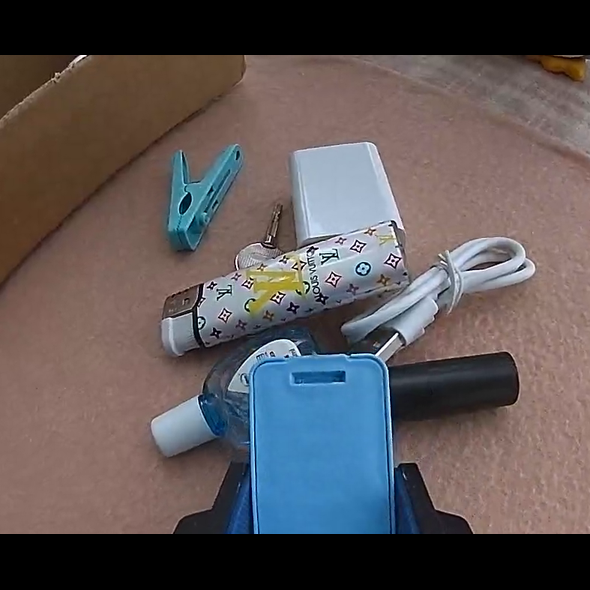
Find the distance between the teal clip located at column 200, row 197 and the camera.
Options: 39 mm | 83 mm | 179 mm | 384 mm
179 mm
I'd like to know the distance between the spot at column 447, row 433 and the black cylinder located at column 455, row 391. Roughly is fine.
16 mm
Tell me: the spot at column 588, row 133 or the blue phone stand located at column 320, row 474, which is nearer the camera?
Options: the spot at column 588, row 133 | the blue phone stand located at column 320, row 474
the blue phone stand located at column 320, row 474
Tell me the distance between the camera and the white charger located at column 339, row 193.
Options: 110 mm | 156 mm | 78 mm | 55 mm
156 mm
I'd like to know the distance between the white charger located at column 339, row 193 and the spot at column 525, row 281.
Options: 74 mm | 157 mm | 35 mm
74 mm
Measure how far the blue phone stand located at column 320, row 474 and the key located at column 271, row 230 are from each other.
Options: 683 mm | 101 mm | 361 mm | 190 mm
101 mm
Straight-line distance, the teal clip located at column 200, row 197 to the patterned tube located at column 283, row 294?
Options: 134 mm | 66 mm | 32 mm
66 mm
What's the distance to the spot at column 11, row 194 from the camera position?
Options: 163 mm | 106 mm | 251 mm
163 mm
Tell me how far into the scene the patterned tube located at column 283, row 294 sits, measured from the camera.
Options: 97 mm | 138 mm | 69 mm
138 mm
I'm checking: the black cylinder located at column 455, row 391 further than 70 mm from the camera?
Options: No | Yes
Yes
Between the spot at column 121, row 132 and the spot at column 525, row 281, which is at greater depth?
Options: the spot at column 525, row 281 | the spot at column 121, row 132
the spot at column 121, row 132
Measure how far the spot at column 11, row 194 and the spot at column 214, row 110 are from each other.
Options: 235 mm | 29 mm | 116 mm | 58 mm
116 mm
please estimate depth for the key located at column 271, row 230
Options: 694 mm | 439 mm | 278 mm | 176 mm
176 mm
